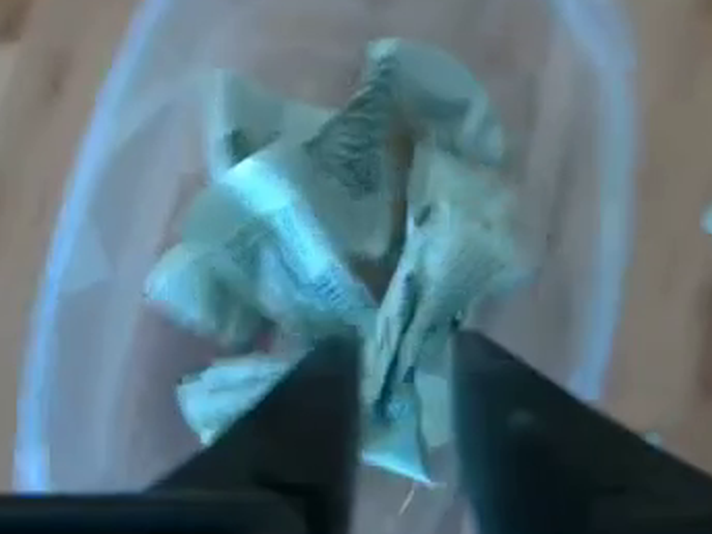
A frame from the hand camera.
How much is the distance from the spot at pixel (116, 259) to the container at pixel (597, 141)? About 13.1 cm
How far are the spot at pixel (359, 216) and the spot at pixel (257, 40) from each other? About 5.9 cm
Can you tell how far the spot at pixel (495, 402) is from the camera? About 8.4 cm
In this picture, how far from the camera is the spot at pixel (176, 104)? About 16.5 cm
